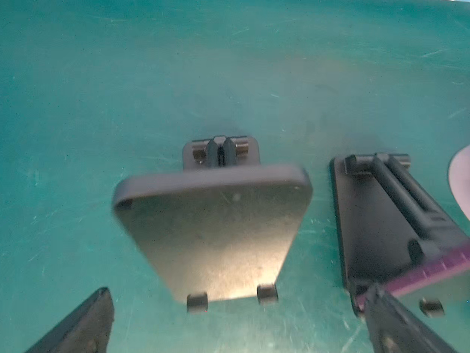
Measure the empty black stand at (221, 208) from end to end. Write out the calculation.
Real size ≈ 12.2 cm
Opposite edges: (183, 156), (275, 282)
Apparent size = √((275 - 183)² + (282 - 156)²) = 156 px
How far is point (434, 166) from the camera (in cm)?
24.1
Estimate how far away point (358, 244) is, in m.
0.214
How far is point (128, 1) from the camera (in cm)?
27.2
